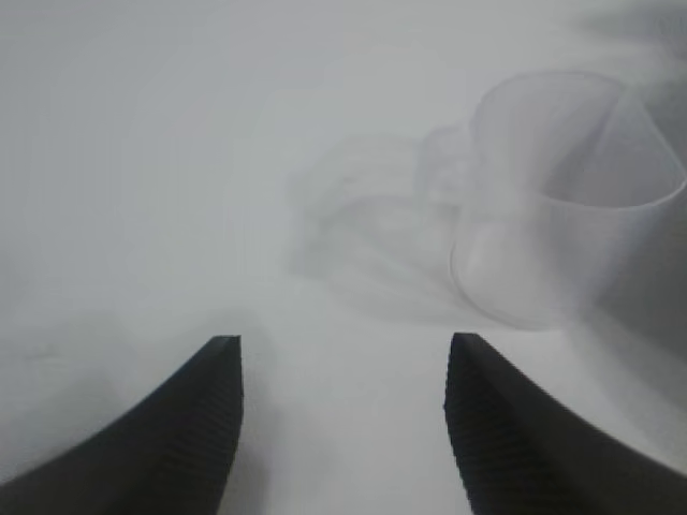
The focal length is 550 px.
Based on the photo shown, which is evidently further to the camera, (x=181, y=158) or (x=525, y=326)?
(x=181, y=158)

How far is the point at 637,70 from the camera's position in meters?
0.367

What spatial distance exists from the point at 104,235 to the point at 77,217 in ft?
0.070

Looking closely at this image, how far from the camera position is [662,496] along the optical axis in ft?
0.208

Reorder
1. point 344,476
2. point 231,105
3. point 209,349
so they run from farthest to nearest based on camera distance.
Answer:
point 231,105 → point 344,476 → point 209,349

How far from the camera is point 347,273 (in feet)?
0.865

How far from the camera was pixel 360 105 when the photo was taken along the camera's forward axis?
350 millimetres

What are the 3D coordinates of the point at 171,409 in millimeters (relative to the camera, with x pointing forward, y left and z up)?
(88, 28, -26)

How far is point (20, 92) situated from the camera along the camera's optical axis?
36.1cm

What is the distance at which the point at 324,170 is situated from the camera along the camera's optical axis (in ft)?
1.022

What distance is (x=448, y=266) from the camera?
26.6 cm

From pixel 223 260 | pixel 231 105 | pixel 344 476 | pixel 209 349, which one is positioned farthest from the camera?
pixel 231 105

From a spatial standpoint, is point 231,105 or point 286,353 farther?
point 231,105

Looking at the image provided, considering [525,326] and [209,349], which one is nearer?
[209,349]

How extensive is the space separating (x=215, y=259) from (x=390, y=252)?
0.085 metres

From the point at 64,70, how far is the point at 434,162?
0.259 metres

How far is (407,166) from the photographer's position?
0.312 meters

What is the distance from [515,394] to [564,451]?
0.017 metres

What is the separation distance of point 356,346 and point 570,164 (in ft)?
0.531

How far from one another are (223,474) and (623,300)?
0.662 feet

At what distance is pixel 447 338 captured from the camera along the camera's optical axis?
0.240m

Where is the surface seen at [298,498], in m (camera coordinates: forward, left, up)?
(0.199, 0.018, -0.091)

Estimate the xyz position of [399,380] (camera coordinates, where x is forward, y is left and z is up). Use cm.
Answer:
(22.8, -2.0, -5.6)
